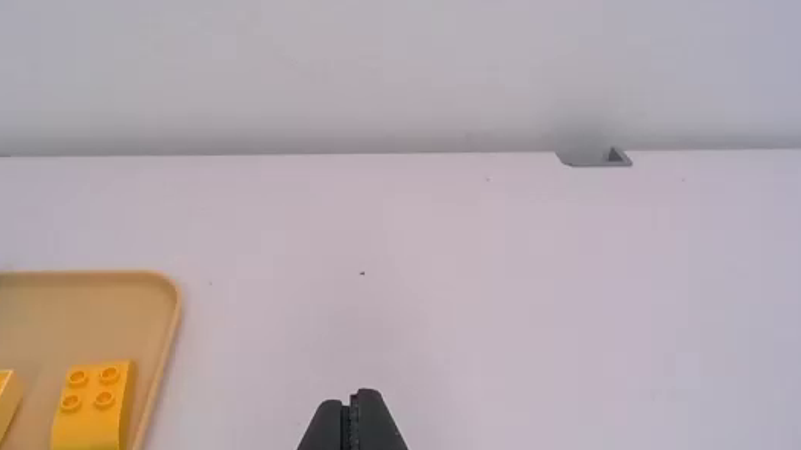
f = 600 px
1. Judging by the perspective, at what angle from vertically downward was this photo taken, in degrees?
55
